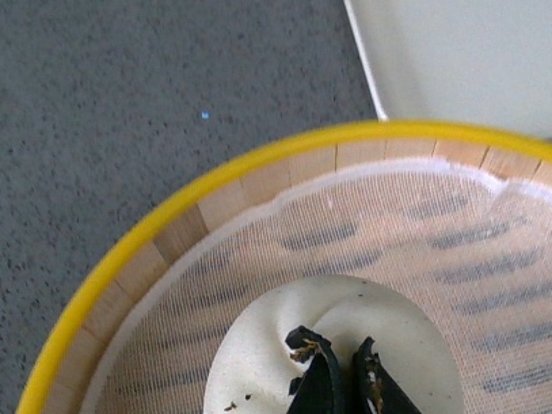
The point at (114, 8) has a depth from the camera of 33.6 cm.
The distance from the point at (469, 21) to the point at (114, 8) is 20.6 cm.
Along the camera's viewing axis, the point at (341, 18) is 31.0 cm out.
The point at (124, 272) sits 16.7 cm from the camera.
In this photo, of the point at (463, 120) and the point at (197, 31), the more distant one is the point at (197, 31).
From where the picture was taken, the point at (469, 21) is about 30.5 cm away.
